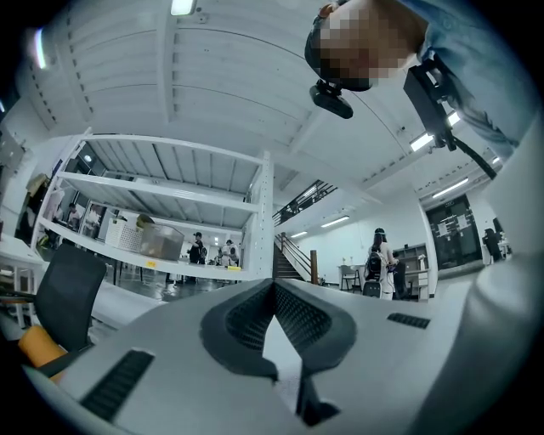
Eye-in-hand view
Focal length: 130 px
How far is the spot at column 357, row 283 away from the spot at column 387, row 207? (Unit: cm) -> 232.0 centimeters
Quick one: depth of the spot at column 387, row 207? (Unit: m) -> 2.950 meters
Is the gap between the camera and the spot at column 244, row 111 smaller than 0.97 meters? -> No
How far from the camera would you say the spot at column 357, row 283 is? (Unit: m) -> 3.023 meters
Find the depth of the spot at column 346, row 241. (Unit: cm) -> 396.2 centimeters
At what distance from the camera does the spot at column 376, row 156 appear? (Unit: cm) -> 190.7 centimeters
